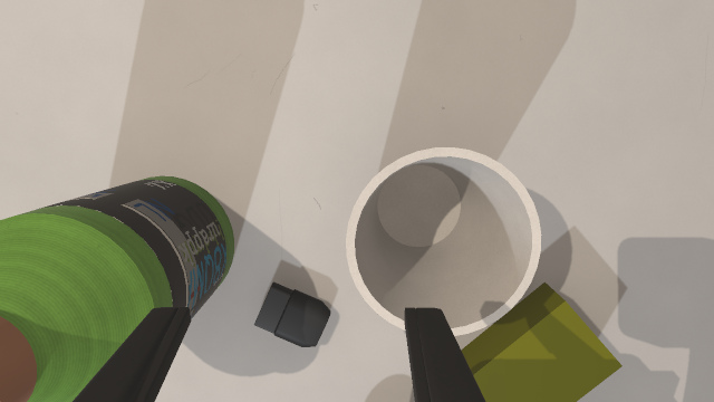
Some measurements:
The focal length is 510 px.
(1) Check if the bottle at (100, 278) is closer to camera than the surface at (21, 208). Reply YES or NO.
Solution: YES
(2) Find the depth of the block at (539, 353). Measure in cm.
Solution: 23.0
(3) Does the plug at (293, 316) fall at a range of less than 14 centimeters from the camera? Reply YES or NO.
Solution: NO
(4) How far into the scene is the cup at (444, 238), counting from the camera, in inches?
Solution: 9.6
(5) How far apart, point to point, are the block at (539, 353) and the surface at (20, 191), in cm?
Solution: 25.7
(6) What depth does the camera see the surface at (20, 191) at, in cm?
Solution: 24.7
